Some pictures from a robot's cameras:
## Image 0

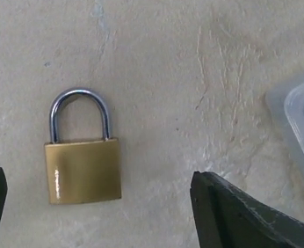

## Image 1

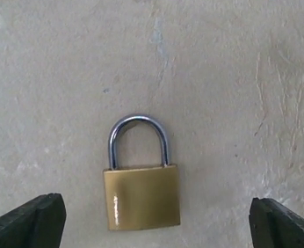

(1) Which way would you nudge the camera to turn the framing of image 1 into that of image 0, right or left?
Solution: right
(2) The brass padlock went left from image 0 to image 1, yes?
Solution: no
